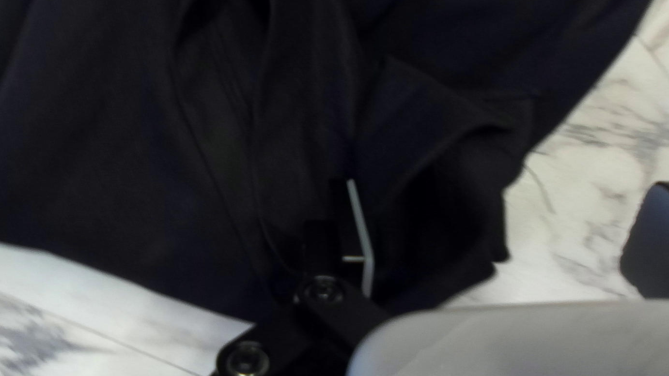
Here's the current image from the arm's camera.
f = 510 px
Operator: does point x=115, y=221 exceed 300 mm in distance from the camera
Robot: No.
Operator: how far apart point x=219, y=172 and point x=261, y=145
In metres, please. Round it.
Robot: Approx. 0.02 m.
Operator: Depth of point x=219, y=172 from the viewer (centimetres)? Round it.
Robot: Approx. 19 cm.
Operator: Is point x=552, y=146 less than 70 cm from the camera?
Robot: Yes.
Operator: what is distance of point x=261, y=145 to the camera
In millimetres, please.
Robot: Approx. 192 mm.
